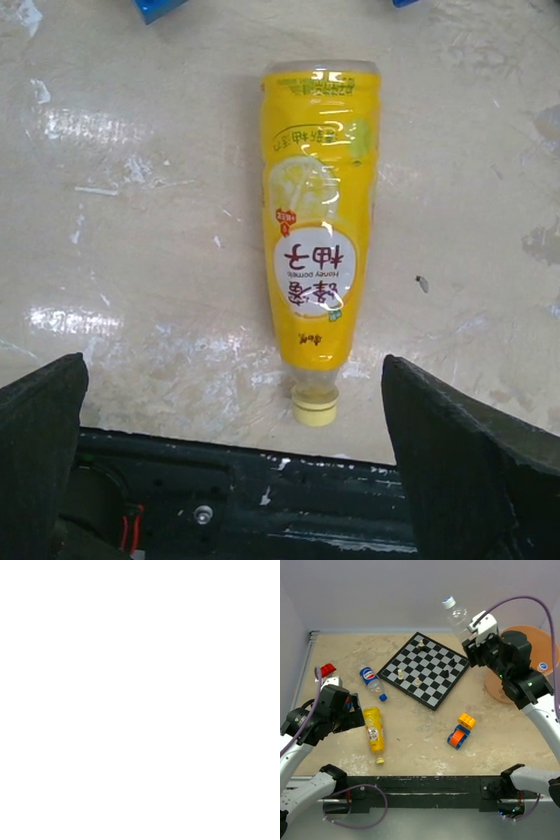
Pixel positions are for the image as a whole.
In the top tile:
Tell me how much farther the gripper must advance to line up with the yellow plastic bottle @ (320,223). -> 123 mm
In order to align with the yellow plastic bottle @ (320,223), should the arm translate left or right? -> Right
